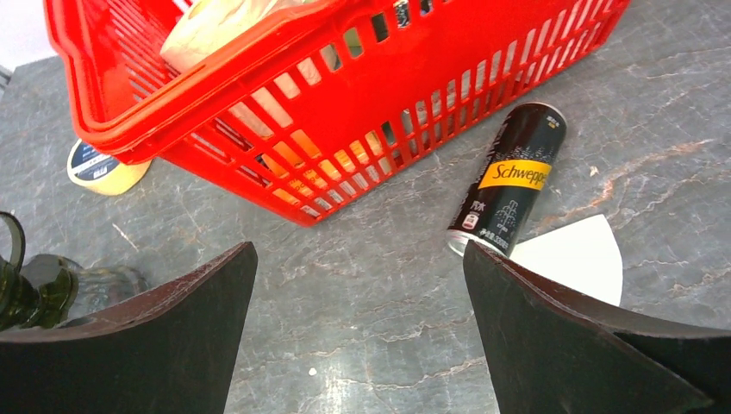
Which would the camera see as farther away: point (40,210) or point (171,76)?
Point (40,210)
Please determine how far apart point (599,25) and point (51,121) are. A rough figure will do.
0.79 m
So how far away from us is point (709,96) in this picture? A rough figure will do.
0.35 m
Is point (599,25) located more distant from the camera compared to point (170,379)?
Yes
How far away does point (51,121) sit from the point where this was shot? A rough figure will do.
0.61 m
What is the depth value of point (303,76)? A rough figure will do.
0.21 m
